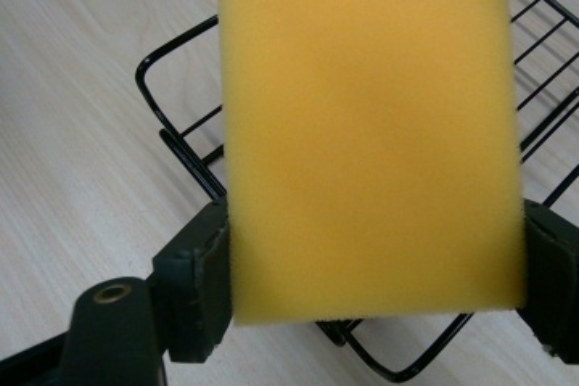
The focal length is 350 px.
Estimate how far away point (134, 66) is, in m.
0.197
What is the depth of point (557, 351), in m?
0.071
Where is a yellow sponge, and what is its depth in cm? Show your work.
Pixel: (372, 153)
Edge pixels: (227, 162), (515, 148)
Size in pixels = sqrt((515 - 227)^2 + (162 - 148)^2) = 288 px
True size: about 6.6 cm
Depth = focal length * true size / size in pixels = 350 * 6.6 / 288 = 8.0 cm
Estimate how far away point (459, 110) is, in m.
0.079
